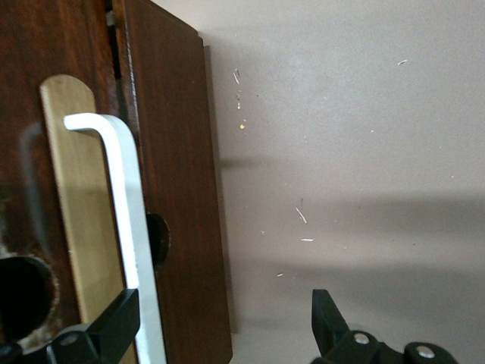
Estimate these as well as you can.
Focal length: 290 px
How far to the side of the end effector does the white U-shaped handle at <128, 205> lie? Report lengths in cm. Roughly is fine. 5 cm to the left
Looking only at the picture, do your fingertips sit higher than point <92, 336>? yes
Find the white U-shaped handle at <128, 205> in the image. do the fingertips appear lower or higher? lower
